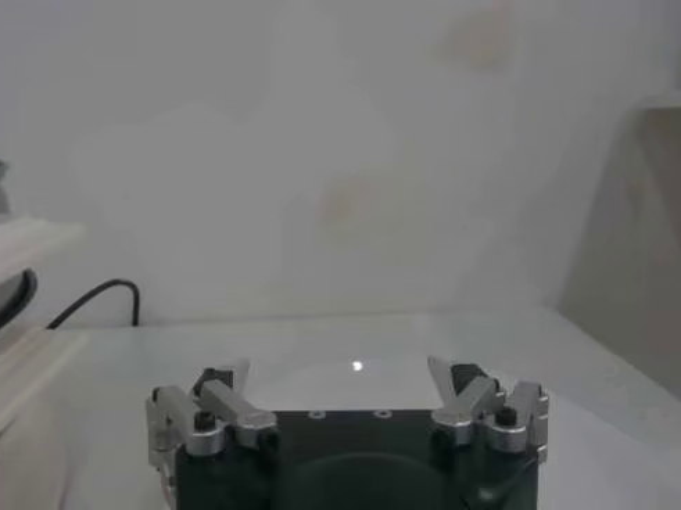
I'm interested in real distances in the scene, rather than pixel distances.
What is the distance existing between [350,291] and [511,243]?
0.701 ft

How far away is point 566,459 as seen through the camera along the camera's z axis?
333 millimetres

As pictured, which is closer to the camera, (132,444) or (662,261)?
(132,444)

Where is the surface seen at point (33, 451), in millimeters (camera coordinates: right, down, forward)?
(-179, 115, 254)

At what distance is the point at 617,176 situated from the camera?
23.02 inches

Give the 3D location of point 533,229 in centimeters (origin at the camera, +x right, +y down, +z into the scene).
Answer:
(24.3, -3.2, 59.0)

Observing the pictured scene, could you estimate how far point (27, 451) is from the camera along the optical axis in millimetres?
247

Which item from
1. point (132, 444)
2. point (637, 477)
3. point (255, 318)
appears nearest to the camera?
point (637, 477)

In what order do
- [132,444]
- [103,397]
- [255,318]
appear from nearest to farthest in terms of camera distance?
[132,444]
[103,397]
[255,318]

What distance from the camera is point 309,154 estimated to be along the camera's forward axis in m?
0.525

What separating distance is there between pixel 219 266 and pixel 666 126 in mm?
570

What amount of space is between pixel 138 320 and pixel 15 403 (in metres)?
0.377

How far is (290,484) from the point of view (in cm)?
12.8

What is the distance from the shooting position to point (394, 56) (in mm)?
508

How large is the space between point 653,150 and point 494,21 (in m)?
0.261

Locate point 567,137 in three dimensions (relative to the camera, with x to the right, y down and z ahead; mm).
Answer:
(273, -141, 563)

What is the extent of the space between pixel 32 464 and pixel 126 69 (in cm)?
39.1

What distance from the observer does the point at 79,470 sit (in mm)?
322

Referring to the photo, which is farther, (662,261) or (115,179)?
(662,261)

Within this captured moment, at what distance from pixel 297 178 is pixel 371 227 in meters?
0.107

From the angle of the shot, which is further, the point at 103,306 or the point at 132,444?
the point at 103,306

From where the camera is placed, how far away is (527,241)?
59.4 cm

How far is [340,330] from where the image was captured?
0.540 metres
